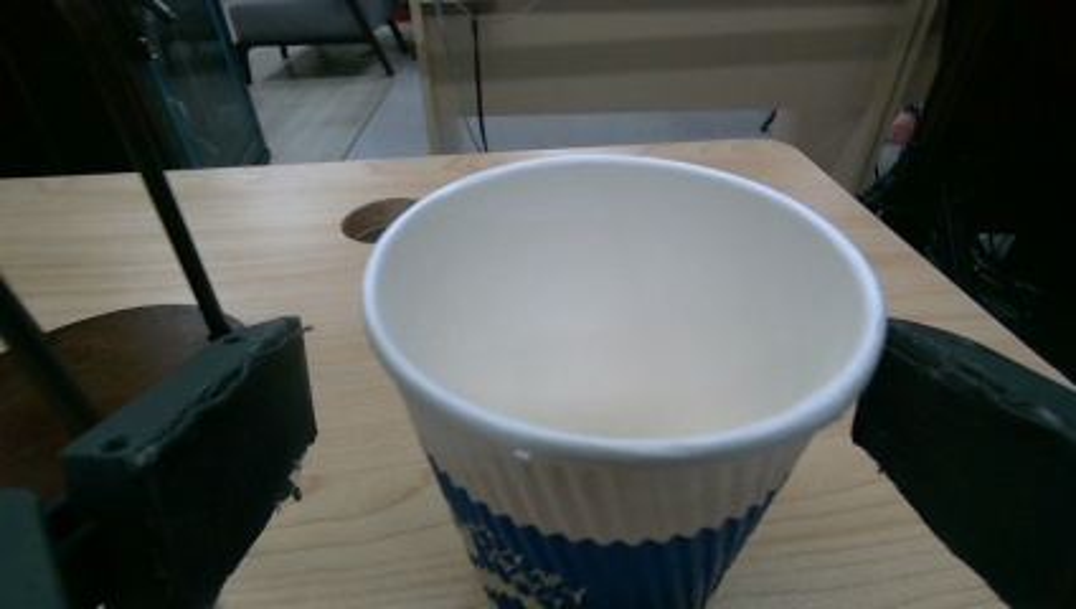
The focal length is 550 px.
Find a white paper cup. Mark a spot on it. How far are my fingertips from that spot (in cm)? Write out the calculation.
Where the fingertips would meet: pixel (580, 336), depth ~ 11.2 cm
White paper cup: pixel (623, 381), depth ~ 13.0 cm
Forward = object depth - fingertip depth = 13.0 - 11.2 = 1.8 cm
Right of the fingertips ~ 1.1 cm
Down from the fingertips ~ 1.2 cm
Distance = sqrt(forward**2 + right**2 + down**2) = sqrt(1.8**2 + 1.1**2 + 1.2**2) = 2.4 cm
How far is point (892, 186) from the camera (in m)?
1.14
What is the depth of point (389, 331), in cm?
8.1
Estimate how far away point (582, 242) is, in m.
0.12
